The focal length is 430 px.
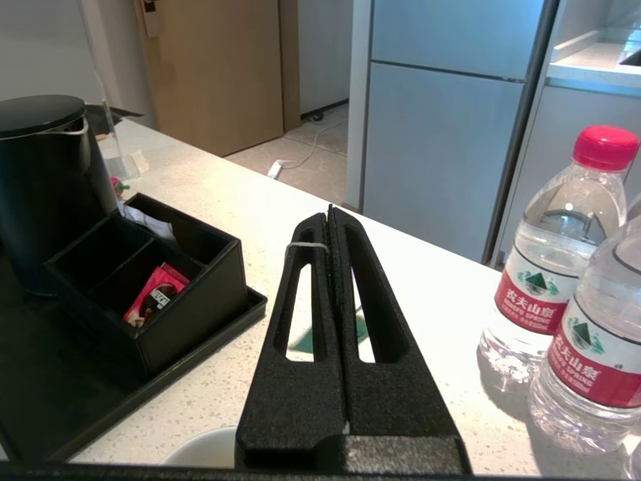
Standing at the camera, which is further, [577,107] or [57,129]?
[577,107]

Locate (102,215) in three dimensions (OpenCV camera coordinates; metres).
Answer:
(-0.238, -0.027, 0.451)

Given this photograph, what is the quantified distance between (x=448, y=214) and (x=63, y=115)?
144.1 cm

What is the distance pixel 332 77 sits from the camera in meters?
3.516

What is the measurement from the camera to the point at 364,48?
5.444ft

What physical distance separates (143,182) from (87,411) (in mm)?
445

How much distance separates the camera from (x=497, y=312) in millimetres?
353

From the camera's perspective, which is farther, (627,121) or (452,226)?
(452,226)

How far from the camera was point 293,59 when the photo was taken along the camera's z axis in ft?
9.821

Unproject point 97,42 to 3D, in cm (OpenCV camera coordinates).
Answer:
(-110.2, -97.5, 203.4)

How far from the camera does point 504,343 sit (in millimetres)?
355

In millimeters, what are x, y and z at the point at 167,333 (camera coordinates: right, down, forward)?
(-127, 76, 345)

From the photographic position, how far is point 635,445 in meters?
0.306

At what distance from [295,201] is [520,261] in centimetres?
37.0

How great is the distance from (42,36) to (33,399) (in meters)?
1.962

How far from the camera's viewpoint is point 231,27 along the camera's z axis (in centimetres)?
257.3

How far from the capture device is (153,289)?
0.391 meters

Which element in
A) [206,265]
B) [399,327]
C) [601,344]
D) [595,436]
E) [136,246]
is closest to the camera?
[399,327]

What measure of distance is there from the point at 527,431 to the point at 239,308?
26.0 centimetres

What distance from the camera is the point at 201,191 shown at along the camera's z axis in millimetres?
661

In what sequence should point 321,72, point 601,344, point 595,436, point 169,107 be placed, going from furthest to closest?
point 321,72 → point 169,107 → point 595,436 → point 601,344

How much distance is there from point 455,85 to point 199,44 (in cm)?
167.7

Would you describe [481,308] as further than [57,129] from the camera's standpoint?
Yes
